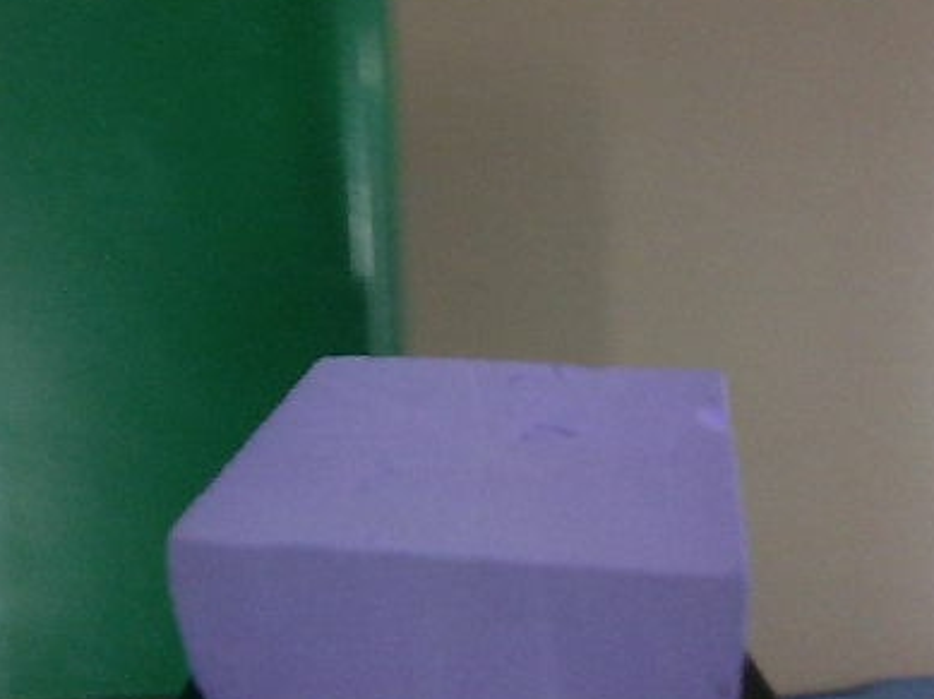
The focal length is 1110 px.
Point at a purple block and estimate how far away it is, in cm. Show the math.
Location: (471, 587)
Edges: (174, 602), (747, 602)
Size in pixels = 747 - 174 = 573 px
Physical size: about 6.3 cm
Depth = focal length * physical size / size in pixels = 1110 * 6.3 / 573 = 12.2 cm
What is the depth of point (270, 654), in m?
0.126
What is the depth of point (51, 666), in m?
0.218
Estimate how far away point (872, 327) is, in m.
0.270
